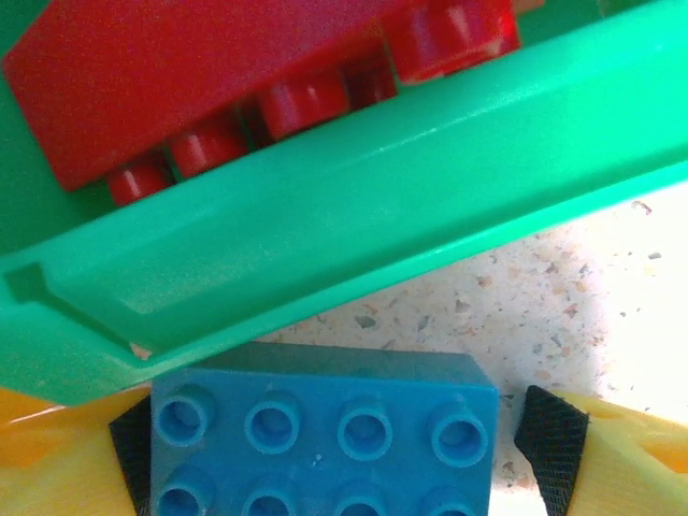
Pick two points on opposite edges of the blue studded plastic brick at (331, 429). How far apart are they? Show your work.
Physical span ≈ 6.1 cm
Edge pixels: (153, 429), (495, 429)
Apparent span = 495 − 153 = 342 px
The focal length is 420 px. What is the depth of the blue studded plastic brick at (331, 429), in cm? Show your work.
Distance from the camera = focal length × physical span ÷ apparent span = 420 × 6.1 ÷ 342 = 7.5 cm
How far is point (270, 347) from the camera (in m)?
0.090
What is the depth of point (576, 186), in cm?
5.2
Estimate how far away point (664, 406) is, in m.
0.092
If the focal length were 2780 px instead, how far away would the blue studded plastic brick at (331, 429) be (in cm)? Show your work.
Distance from the camera = focal length × physical span ÷ apparent span = 2780 × 6.1 ÷ 342 = 49.6 cm
